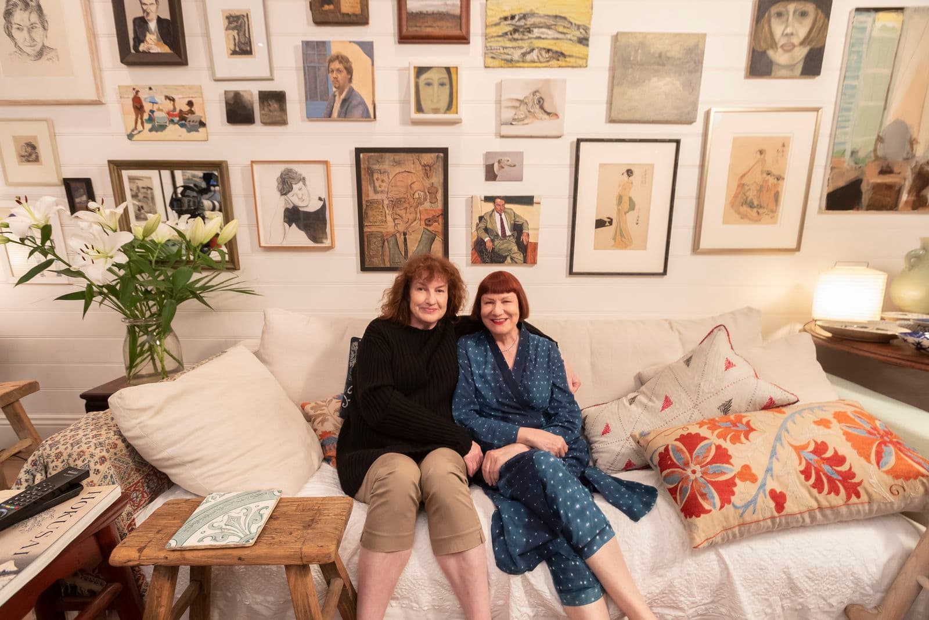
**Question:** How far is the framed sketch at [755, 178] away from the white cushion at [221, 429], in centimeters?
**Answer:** Approximately 189.4 cm

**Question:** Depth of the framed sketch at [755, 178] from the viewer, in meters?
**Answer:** Approximately 1.825 m

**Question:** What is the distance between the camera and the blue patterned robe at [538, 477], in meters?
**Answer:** Approximately 1.250 m

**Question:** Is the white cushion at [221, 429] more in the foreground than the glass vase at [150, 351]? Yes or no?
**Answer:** Yes

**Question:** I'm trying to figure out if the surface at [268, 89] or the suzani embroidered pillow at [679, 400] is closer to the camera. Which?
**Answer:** The suzani embroidered pillow at [679, 400]

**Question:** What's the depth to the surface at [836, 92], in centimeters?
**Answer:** Approximately 175.8 cm

